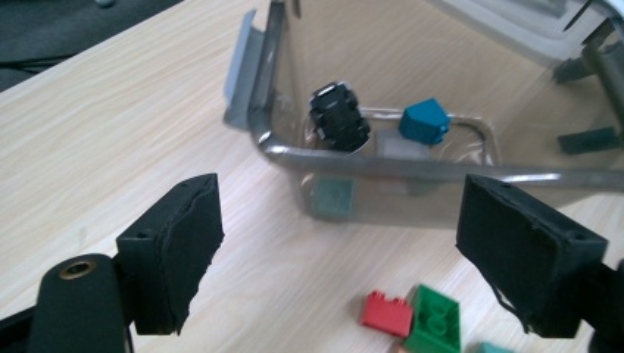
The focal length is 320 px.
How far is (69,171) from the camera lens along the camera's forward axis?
304 mm

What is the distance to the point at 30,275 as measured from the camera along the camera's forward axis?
259 mm

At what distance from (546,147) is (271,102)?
0.949 feet

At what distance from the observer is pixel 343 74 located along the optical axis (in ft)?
1.094

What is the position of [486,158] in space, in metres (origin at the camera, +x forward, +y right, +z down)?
(0.309, 0.172, -0.017)

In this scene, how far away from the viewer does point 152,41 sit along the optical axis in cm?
38.8

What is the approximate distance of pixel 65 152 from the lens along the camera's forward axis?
1.031ft

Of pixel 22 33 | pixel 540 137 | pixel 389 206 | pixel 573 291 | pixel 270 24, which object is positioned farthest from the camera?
pixel 22 33

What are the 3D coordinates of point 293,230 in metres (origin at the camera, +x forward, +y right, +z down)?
(0.276, -0.014, 0.047)

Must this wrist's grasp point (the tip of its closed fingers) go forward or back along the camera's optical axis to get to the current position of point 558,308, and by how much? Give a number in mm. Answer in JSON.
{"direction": "back", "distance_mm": 46}

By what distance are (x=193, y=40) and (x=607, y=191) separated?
41.1 centimetres

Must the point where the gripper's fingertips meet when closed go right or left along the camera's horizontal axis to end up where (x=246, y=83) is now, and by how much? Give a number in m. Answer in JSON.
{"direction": "left", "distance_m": 0.049}

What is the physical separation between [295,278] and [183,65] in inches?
10.81

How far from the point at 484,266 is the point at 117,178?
1.034 feet

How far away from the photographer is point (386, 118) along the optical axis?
330 millimetres

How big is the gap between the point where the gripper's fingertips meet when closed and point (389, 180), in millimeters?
57

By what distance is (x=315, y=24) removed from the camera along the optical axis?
26.0cm

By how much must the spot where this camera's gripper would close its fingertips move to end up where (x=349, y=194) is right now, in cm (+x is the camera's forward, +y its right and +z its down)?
(10.4, 1.6, 0.6)

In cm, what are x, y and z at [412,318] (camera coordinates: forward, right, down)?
(22.3, 7.2, 10.0)

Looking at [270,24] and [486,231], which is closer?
[486,231]

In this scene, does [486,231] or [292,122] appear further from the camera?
[292,122]

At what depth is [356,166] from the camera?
0.159 metres

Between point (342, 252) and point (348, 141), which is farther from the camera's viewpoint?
point (348, 141)

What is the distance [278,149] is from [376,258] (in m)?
0.149

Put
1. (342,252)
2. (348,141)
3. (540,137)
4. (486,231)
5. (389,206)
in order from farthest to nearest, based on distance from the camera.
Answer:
(540,137) → (348,141) → (342,252) → (389,206) → (486,231)

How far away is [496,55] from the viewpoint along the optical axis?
37.4 centimetres
